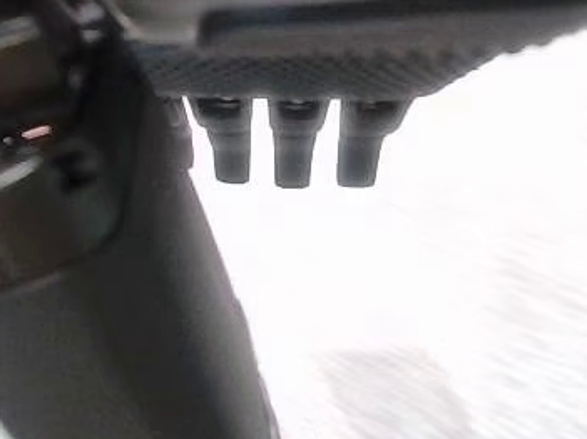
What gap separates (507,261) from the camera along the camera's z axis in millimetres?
469

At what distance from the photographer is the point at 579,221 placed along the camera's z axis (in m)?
0.470

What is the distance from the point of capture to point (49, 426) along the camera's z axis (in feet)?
0.208

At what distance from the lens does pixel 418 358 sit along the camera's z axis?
44.8cm

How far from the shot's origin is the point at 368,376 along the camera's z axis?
17.88 inches

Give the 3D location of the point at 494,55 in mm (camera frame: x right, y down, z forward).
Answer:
(27, -22, 70)

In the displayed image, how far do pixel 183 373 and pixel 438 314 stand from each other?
427 millimetres

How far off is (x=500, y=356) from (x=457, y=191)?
17.2 cm

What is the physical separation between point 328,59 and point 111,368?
0.049 m

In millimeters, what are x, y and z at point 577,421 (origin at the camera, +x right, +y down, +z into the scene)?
(207, 148, 388)

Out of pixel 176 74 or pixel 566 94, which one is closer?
pixel 176 74

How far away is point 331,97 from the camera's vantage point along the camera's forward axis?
0.290 feet

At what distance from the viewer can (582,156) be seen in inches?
19.89

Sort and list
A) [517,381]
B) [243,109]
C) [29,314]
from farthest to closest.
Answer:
[517,381] → [243,109] → [29,314]

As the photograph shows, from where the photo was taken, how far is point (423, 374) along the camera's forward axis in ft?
1.443

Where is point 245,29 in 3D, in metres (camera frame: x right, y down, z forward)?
(-0.006, -0.022, 0.057)

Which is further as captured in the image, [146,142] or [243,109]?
[243,109]

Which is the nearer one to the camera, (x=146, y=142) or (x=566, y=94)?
(x=146, y=142)

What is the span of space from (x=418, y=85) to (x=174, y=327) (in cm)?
5.3

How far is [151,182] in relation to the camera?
0.193 feet

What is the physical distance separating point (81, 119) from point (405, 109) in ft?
0.275

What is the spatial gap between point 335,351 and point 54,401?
432 mm

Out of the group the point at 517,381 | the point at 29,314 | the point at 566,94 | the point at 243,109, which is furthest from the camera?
the point at 566,94
